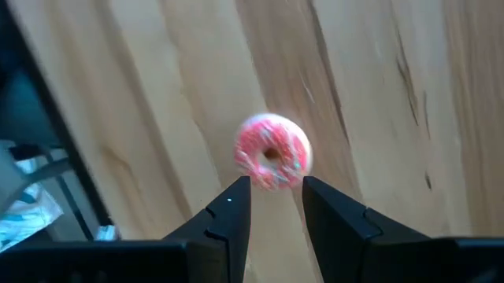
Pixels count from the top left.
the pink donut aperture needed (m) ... 0.050
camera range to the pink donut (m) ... 0.156
